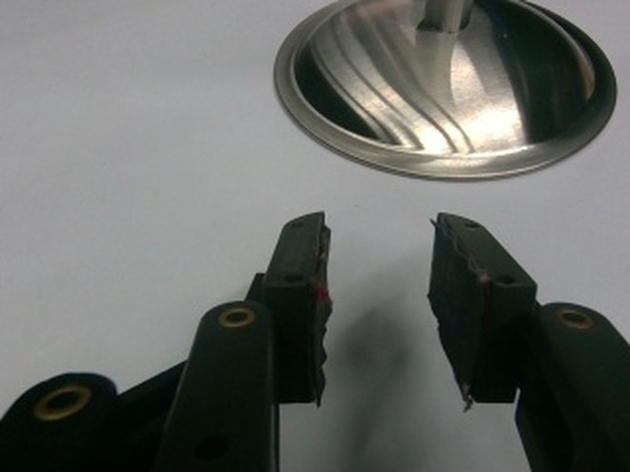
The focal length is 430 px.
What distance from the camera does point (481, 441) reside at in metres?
0.097

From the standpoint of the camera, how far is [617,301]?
0.115 meters

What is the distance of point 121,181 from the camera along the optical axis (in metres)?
0.160

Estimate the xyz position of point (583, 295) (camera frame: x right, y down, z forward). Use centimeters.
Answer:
(7.7, 1.7, 11.7)

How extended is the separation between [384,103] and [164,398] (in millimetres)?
136

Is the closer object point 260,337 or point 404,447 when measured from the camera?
point 260,337

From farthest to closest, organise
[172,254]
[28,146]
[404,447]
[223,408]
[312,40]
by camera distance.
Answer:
[312,40] > [28,146] > [172,254] > [404,447] > [223,408]

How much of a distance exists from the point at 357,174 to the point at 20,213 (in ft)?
0.388

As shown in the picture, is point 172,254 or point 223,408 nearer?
point 223,408

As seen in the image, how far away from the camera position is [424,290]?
12.3 cm

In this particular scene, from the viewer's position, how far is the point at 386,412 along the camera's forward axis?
0.340 feet

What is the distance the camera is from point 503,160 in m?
0.148

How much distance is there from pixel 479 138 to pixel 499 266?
0.323 ft

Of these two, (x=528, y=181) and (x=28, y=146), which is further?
(x=28, y=146)

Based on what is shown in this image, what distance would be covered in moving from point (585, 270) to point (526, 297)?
3.03 inches

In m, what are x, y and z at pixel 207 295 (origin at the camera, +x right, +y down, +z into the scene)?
(-0.031, 0.018, 0.128)

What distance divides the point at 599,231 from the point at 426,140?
0.065 meters

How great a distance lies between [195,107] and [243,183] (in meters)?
0.052

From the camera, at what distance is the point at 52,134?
17.9 cm

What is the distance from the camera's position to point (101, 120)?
18.2cm

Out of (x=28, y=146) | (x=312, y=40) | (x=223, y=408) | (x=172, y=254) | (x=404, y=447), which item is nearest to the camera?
(x=223, y=408)

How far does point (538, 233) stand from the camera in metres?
0.131

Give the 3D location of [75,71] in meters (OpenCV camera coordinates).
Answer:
(-0.112, -0.078, 0.208)
